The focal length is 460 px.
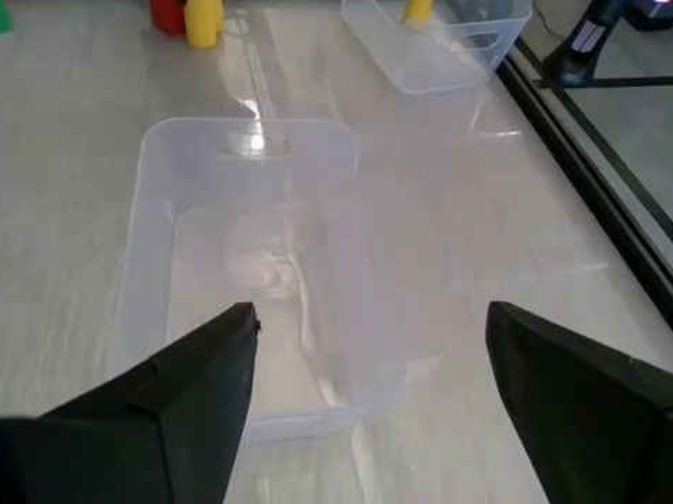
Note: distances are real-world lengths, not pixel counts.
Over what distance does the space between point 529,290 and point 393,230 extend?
0.115 metres

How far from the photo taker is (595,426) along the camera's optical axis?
0.225ft

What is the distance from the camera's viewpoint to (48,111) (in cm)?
39.7

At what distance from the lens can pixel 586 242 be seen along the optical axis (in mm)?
395

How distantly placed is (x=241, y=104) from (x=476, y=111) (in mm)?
242

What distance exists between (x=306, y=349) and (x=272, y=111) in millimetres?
245

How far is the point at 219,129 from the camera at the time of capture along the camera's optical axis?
0.320 meters

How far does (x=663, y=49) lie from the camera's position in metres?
2.668

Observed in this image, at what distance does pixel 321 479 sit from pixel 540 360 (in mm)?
211

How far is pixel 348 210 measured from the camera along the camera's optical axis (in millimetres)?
377

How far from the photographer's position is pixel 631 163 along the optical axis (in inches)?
78.61

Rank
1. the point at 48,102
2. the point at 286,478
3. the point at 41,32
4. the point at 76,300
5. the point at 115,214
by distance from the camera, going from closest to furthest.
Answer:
the point at 286,478, the point at 76,300, the point at 115,214, the point at 48,102, the point at 41,32

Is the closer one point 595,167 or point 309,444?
point 309,444

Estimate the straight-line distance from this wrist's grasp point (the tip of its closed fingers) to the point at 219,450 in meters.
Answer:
0.043

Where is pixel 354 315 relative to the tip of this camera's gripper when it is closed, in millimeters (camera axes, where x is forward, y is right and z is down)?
(212, 4, 26)

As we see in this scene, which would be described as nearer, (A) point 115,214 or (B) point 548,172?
(A) point 115,214

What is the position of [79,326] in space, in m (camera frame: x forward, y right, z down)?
(0.288, -0.165, 0.048)

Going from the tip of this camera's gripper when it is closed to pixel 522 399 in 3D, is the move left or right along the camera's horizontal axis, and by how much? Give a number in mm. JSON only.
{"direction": "right", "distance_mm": 28}

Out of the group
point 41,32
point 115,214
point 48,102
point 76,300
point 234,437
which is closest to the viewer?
point 234,437

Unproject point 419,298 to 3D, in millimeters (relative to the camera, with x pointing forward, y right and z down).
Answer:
(337, 61, 35)

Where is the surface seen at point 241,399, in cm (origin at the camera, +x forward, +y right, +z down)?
(9.4, -2.0, 3.1)

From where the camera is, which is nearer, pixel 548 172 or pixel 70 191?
pixel 70 191

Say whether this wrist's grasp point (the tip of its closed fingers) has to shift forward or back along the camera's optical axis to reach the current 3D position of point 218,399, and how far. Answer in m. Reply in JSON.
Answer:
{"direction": "back", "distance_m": 0.028}

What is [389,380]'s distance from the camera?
0.296 meters

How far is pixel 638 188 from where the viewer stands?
1.899m

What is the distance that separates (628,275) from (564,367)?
367 millimetres

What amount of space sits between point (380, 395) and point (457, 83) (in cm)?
35.7
